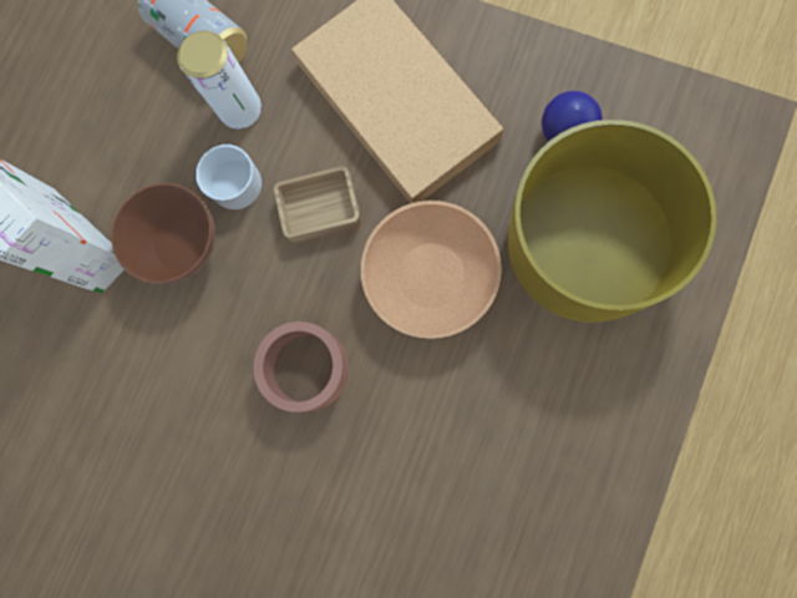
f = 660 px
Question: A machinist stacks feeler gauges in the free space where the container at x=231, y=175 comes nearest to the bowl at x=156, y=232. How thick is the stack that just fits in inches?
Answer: 0.4 inches

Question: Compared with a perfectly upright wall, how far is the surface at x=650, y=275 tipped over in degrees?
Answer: 90°

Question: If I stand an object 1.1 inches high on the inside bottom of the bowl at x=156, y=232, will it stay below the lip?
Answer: yes

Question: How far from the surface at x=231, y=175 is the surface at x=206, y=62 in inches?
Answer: 5.9 inches

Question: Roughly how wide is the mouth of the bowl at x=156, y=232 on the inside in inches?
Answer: 4.3 inches

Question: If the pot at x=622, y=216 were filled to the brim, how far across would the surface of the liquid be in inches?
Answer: 7.1 inches

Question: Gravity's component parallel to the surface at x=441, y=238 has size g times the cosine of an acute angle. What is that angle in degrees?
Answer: 59°

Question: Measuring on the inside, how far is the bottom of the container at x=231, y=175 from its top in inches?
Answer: 1.6 inches

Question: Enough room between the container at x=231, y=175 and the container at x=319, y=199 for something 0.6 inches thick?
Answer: yes

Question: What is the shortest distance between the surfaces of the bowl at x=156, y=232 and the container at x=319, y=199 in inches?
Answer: 2.9 inches

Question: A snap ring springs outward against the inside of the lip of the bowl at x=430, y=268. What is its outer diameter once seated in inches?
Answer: 5.7 inches

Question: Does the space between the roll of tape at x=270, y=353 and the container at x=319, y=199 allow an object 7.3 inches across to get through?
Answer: no

